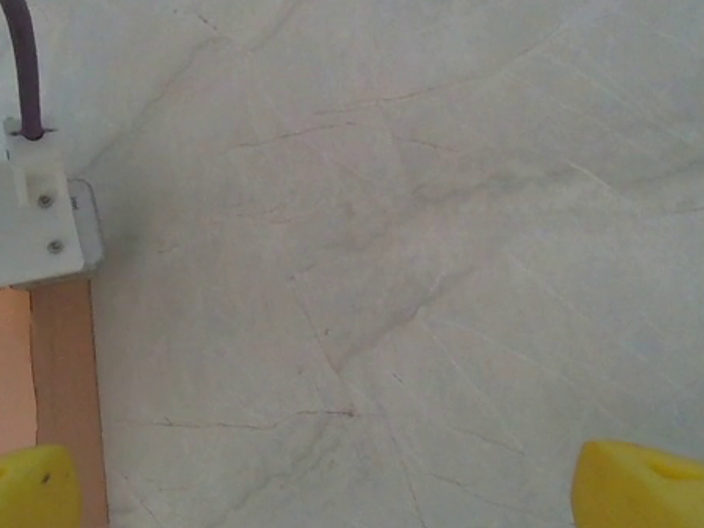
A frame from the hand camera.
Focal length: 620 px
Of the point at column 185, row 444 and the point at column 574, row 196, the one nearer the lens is the point at column 574, row 196.
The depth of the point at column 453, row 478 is 20.3 centimeters.
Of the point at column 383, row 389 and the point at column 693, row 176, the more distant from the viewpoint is the point at column 383, row 389.
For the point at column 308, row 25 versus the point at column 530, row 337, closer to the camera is the point at column 530, row 337.
